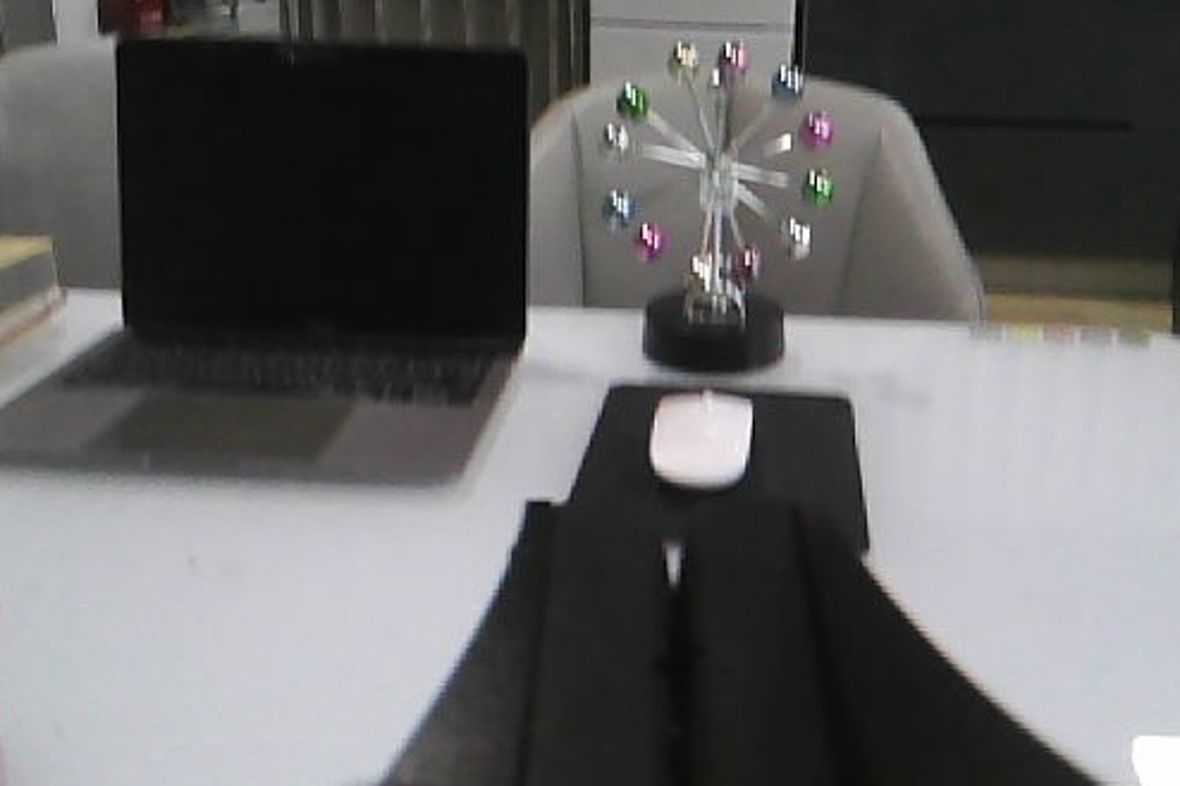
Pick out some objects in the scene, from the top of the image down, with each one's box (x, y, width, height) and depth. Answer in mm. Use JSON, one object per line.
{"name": "gray chair", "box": [530, 72, 454, 248], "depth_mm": 1012}
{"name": "black mouse pad", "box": [571, 385, 298, 167], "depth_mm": 710}
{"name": "white computer mouse", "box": [650, 389, 102, 101], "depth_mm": 669}

